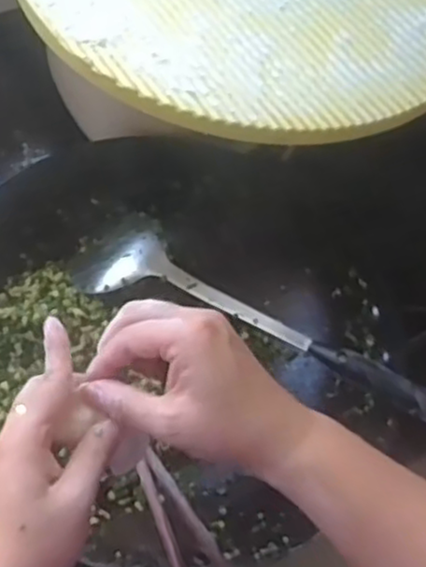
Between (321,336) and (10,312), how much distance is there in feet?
0.825

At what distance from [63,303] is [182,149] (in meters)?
0.177

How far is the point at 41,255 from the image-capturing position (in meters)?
0.611

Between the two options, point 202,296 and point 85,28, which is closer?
point 85,28

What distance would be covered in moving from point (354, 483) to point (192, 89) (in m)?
0.276

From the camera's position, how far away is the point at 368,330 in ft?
1.908

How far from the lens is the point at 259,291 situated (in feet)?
2.115

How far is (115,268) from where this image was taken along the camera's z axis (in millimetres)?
577

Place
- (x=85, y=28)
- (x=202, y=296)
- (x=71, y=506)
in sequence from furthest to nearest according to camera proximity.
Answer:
1. (x=202, y=296)
2. (x=85, y=28)
3. (x=71, y=506)

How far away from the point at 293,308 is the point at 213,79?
0.714 ft

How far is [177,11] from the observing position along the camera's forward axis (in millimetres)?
533

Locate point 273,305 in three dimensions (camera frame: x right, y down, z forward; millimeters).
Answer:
(50, 17, 636)

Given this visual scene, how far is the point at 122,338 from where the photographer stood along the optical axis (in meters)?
0.379

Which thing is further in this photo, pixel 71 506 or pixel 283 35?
pixel 283 35

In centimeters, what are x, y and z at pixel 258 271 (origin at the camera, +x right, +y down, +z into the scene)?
(3.8, -1.2, 64.6)

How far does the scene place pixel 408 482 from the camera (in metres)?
0.375

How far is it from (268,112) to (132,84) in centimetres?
9.8

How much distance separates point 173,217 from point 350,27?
22.4cm

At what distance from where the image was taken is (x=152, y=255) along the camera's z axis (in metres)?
0.578

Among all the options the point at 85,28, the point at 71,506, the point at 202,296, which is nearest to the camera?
the point at 71,506

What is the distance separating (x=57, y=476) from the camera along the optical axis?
361mm

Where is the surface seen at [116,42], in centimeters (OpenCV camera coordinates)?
(-7.1, -17.8, 50.4)
